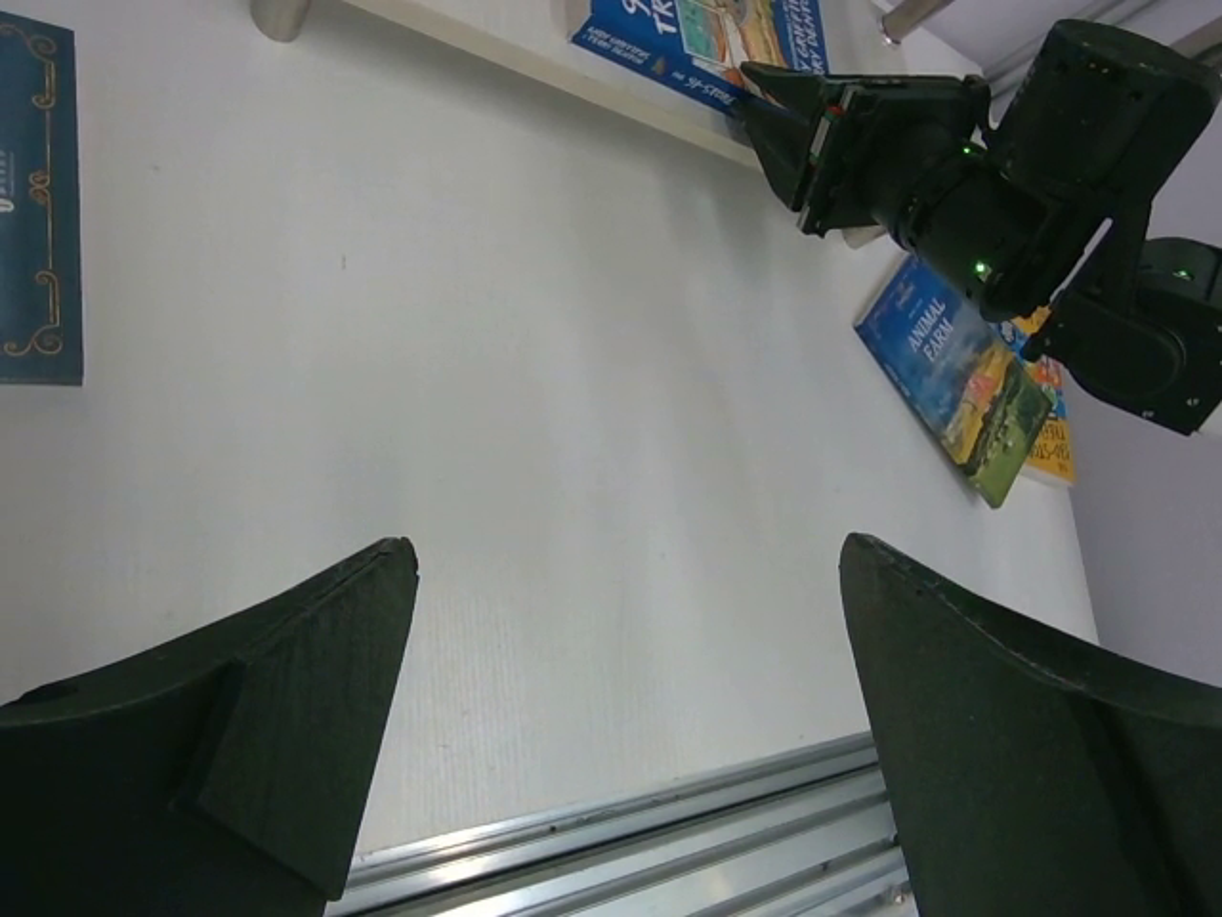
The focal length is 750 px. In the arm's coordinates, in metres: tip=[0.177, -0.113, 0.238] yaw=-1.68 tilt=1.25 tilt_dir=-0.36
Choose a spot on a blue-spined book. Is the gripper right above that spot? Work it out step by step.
Blue-spined book: pixel (41, 191)
Going straight down, the gripper lands at: (323, 628)
Offset right in the image ≈ -0.129 m
Offset up in the image ≈ 0.155 m
Image right, in the arm's axes = (cos(yaw), sin(yaw)) = (cos(-1.68), sin(-1.68)) = (-0.109, -0.994)
Image up, in the arm's axes = (-sin(yaw), cos(yaw)) = (0.994, -0.109)
Move = offset right × image right + offset up × image up = -0.129 × (-0.109, -0.994) + 0.155 × (0.994, -0.109) = (0.168, 0.111) m
Goal = tip + move = (0.177, -0.113) + (0.168, 0.111) = (0.345, -0.002) m
Distance to move = √(0.168² + 0.111²) = 0.201 m
Lined up (within 0.02 m)? 0.201 ≥ 0.02, so no
